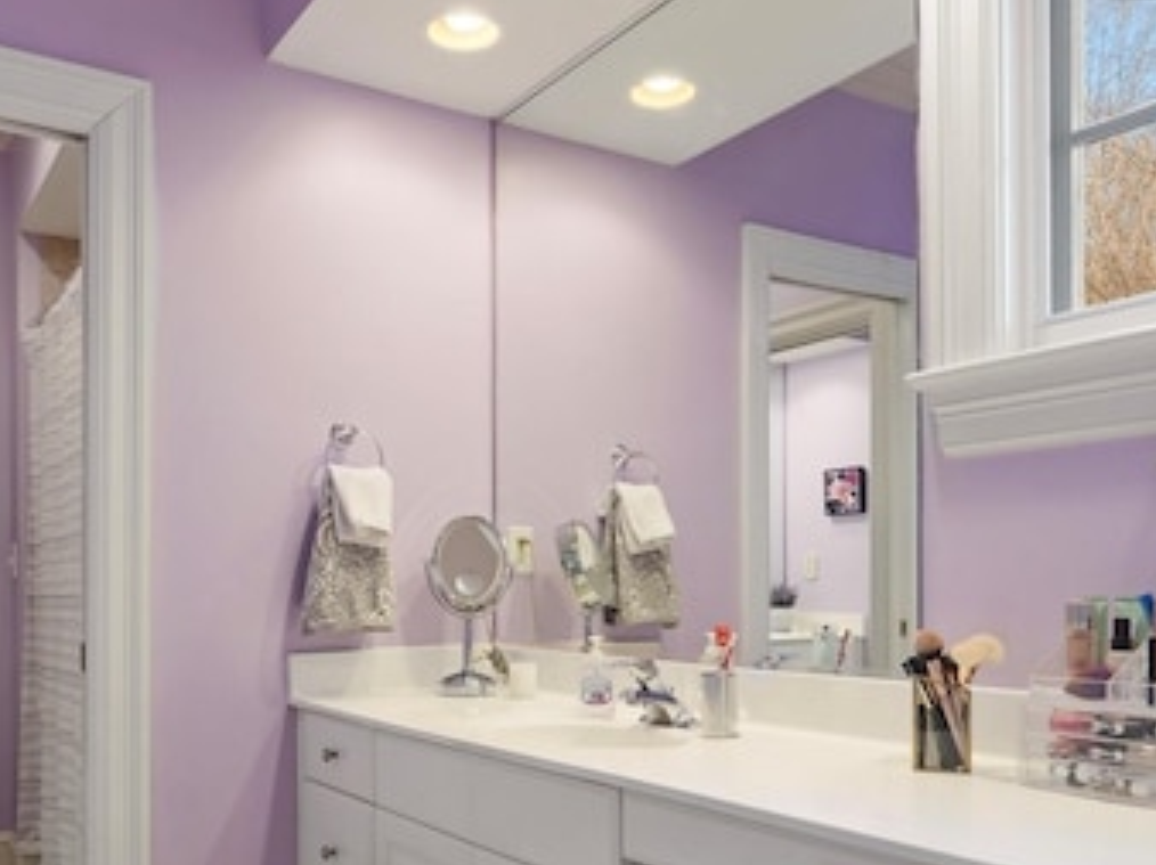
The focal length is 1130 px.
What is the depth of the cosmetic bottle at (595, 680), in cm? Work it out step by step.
Endpoints: (595, 638), (595, 711)
Actual span ≈ 15.1 cm
Apparent span = 711 − 638 = 73 px
Depth = focal length × actual span / apparent span = 1130 × 15.1 / 73 = 233.7 cm
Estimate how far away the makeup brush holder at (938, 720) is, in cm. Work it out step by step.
Endpoints: (929, 679), (929, 772)
Actual span ≈ 12.8 cm
Apparent span = 772 − 679 = 93 px
Depth = focal length × actual span / apparent span = 1130 × 12.8 / 93 = 155.5 cm
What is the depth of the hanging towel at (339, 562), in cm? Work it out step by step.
Endpoints: (331, 492), (331, 637)
Actual span ≈ 33.1 cm
Apparent span = 637 − 492 = 145 px
Depth = focal length × actual span / apparent span = 1130 × 33.1 / 145 = 258.0 cm
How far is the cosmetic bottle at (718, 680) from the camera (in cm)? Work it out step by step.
Endpoints: (718, 623), (718, 737)
Actual span ≈ 19.8 cm
Apparent span = 737 − 623 = 114 px
Depth = focal length × actual span / apparent span = 1130 × 19.8 / 114 = 196.3 cm
